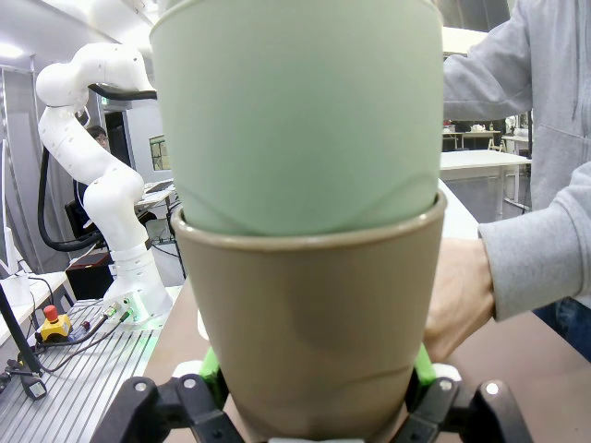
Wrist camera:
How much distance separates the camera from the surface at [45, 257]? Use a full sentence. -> From the lens, the surface at [45, 257] is about 314.8 centimetres away.
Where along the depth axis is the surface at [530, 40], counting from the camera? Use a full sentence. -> The distance between the lens and the surface at [530, 40] is 39.4 centimetres.
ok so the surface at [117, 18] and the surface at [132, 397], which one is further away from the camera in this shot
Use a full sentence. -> Comparing the surface at [117, 18] with the surface at [132, 397], the object at greater depth is the surface at [117, 18].
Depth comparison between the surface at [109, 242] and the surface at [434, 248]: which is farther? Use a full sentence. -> In terms of distance to the camera, between the surface at [109, 242] and the surface at [434, 248] the larger belongs to the surface at [109, 242].
